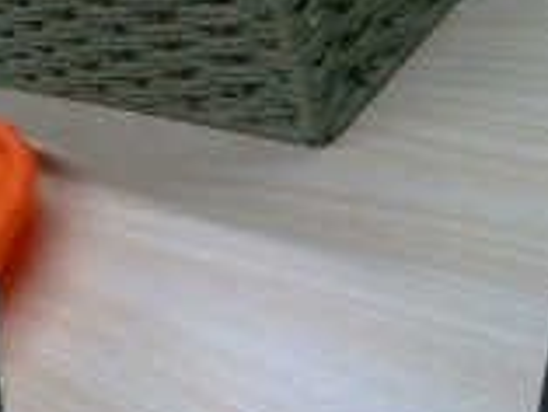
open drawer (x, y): Open drawer not found.
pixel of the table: (504, 197)
